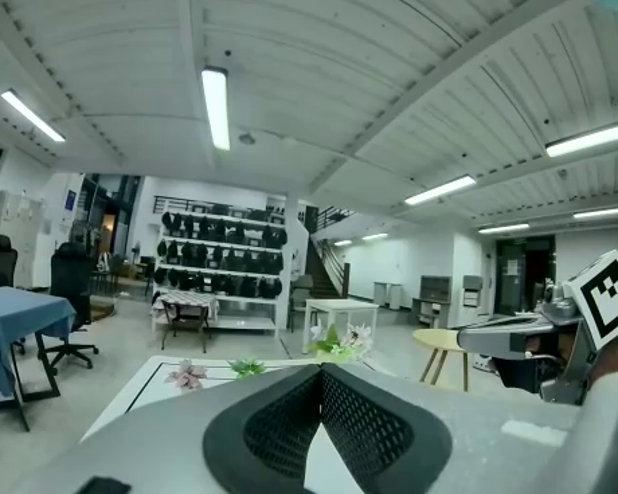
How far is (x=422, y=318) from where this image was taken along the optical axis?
4.381 m

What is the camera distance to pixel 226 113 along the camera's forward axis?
1.733m

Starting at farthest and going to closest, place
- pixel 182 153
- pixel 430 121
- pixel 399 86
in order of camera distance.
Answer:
pixel 182 153 → pixel 430 121 → pixel 399 86

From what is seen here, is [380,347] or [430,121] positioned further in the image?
[380,347]

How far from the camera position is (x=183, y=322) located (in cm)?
241.4

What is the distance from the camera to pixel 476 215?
4121 mm

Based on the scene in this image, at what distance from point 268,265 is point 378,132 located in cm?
246.3

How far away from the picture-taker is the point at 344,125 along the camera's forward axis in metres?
2.277

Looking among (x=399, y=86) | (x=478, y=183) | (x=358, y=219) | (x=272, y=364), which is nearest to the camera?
(x=272, y=364)

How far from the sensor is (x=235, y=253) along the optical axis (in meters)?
3.196

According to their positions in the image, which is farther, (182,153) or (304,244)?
(304,244)

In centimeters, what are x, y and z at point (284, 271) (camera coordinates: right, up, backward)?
(-44.7, -44.3, -359.9)

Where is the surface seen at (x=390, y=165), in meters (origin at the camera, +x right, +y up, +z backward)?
(1.276, 1.313, -2.996)

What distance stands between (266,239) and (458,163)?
10.561 feet

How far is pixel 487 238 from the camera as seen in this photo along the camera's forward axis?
14.814ft

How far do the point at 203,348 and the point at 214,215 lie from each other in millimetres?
1957

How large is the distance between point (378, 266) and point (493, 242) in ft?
11.647

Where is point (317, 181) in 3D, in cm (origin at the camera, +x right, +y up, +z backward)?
(15.8, 123.7, -376.9)

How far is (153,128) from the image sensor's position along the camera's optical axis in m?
2.312

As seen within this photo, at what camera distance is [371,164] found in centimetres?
287.3

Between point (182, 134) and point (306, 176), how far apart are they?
7.233 feet

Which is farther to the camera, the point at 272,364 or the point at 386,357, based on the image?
the point at 386,357

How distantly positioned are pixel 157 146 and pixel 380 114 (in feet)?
11.065
